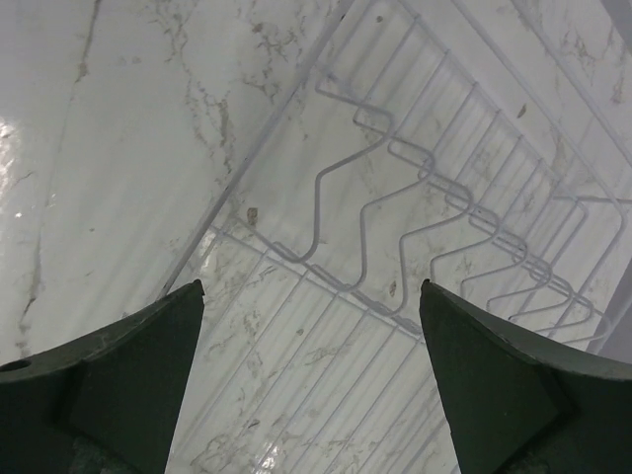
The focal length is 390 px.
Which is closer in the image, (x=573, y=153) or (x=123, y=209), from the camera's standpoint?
(x=123, y=209)

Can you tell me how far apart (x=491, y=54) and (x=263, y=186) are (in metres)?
0.19

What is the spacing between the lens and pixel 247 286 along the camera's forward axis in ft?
0.86

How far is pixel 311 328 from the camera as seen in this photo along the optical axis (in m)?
0.29

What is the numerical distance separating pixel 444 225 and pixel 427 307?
0.602 ft

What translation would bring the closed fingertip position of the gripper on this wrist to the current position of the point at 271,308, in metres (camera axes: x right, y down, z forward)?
(-0.029, 0.029, 0.125)

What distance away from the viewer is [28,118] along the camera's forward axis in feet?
0.65

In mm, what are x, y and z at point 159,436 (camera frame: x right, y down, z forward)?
(-44, 57, 109)

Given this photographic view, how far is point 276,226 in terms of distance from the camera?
0.850 feet

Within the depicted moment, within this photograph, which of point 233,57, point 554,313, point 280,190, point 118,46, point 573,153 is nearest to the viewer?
point 118,46

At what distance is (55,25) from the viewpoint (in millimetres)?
190

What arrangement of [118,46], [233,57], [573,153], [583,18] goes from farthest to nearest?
[573,153]
[583,18]
[233,57]
[118,46]

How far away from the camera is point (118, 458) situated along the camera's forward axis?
8.6 centimetres

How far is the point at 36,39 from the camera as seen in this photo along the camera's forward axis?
0.19 m

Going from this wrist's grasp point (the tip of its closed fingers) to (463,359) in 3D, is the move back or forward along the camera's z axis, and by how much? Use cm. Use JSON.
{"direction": "back", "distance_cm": 4.4}

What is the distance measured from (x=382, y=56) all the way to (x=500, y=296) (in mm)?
235

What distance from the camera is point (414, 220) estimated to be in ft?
0.97

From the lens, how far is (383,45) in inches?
9.86

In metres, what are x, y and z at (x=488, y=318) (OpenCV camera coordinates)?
(0.048, 0.022, 0.105)

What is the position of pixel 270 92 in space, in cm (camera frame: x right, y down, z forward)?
(-2.7, -8.8, 23.4)

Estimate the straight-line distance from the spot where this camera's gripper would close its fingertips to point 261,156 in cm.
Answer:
12.2

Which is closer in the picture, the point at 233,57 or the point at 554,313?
the point at 233,57

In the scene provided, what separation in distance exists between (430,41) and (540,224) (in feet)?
0.63

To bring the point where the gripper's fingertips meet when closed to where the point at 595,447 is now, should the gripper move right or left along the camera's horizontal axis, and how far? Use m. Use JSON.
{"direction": "right", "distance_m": 0.045}

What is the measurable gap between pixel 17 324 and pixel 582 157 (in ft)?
1.46

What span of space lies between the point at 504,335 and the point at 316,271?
0.629ft

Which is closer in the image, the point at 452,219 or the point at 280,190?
the point at 280,190
